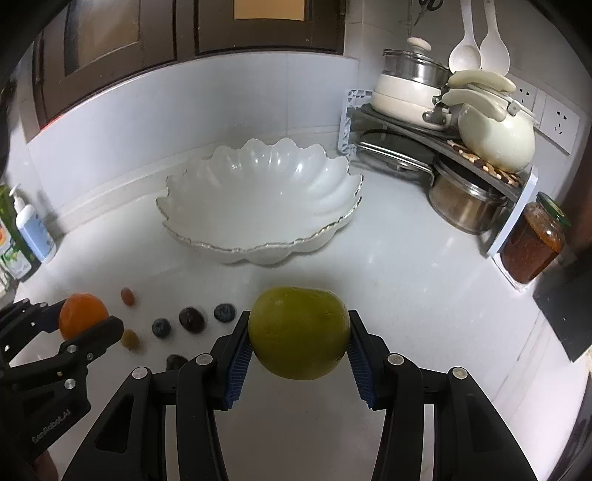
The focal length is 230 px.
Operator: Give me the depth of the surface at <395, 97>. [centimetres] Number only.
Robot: 31.1
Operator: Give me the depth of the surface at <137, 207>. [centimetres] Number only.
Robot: 36.1
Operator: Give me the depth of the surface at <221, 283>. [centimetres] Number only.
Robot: 25.4
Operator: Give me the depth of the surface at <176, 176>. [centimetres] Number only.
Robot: 30.3
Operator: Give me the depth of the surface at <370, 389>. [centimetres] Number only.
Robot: 6.4
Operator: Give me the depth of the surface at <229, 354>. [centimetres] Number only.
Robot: 7.7
